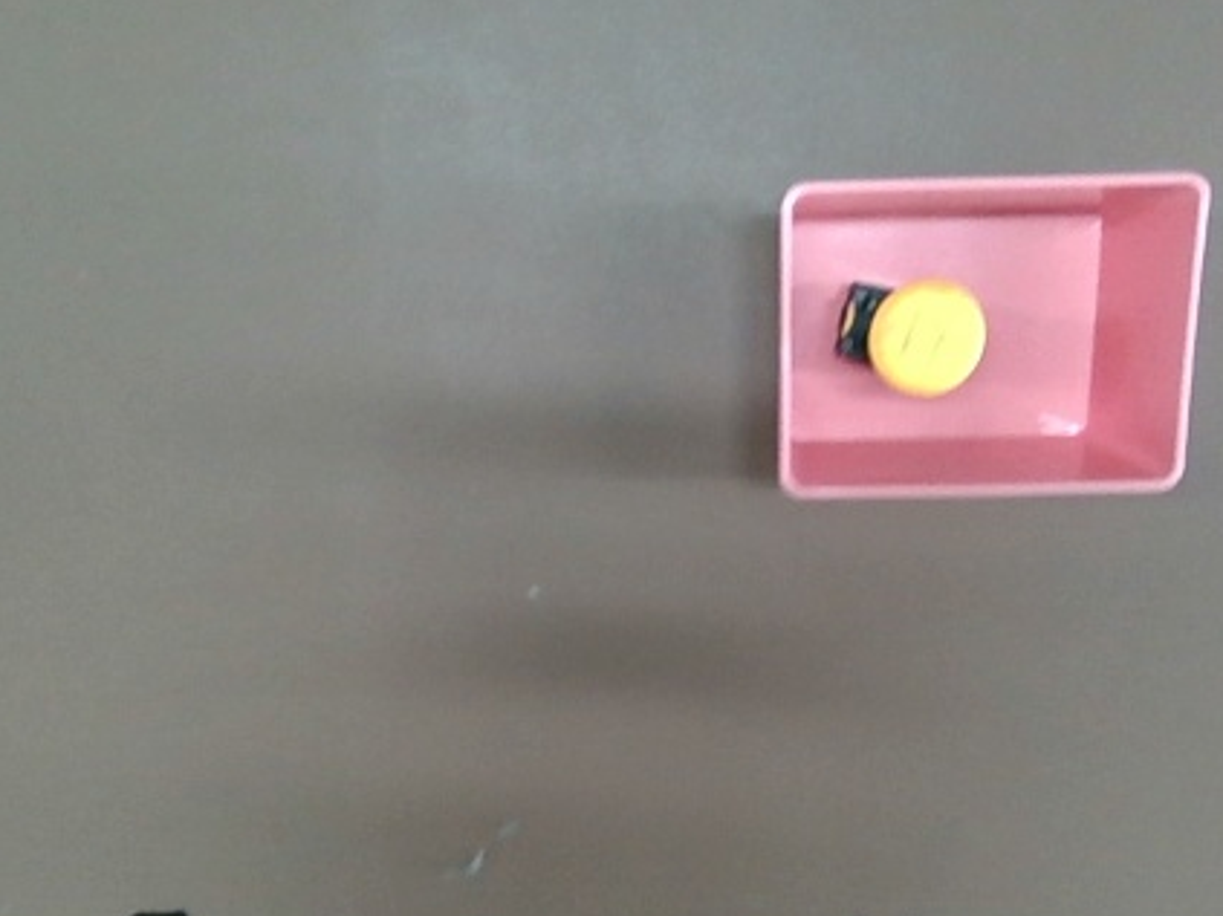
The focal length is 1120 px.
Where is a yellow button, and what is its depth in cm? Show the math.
Position in the image: (929, 322)
Opposite edges: (868, 339), (984, 339)
Span in pixels = 984 - 868 = 116 px
Physical span: about 3.8 cm
Distance from the camera = focal length * physical span / span in pixels = 1120 * 3.8 / 116 = 36.7 cm
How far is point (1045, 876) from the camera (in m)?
0.511
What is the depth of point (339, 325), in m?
0.461
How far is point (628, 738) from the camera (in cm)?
50.1
